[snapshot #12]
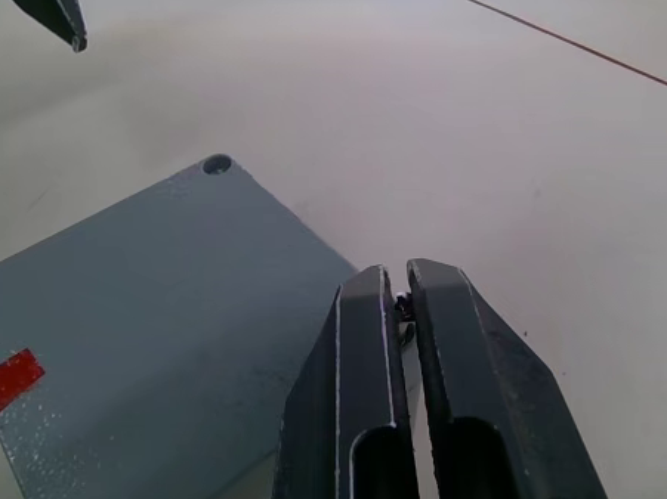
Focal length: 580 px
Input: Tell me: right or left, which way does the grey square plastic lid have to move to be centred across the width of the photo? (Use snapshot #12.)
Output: right
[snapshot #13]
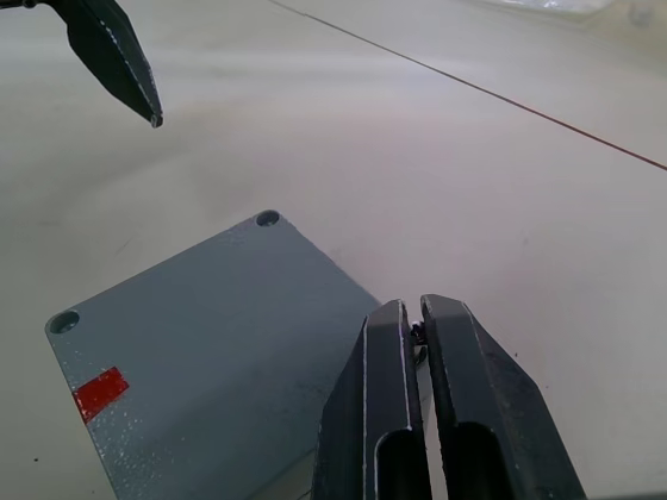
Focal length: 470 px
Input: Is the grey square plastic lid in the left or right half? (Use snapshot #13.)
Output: left
